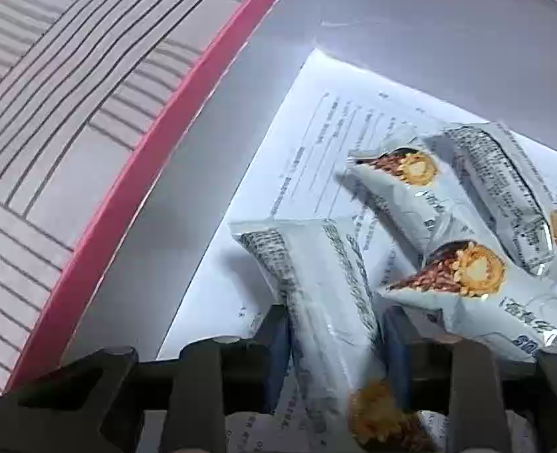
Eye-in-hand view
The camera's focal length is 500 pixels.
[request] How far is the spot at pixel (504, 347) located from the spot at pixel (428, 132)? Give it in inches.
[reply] Just about 6.1in.
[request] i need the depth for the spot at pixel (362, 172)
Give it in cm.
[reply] The spot at pixel (362, 172) sits about 22.0cm away.
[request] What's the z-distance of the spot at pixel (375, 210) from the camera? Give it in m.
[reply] The camera is 0.235m from the spot at pixel (375, 210).
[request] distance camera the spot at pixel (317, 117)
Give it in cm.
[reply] I'd say 25.7cm.
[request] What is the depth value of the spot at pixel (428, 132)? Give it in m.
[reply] Roughly 0.262m from the viewpoint.
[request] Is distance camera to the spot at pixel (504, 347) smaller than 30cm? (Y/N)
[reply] Y.
